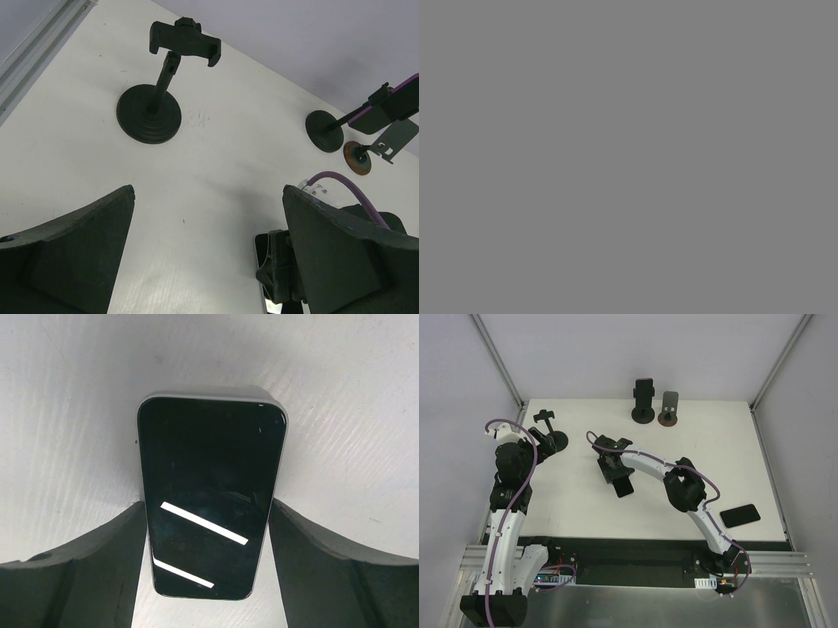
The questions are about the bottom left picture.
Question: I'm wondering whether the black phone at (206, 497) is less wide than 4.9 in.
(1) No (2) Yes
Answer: 2

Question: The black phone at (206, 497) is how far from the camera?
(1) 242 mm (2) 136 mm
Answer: 2

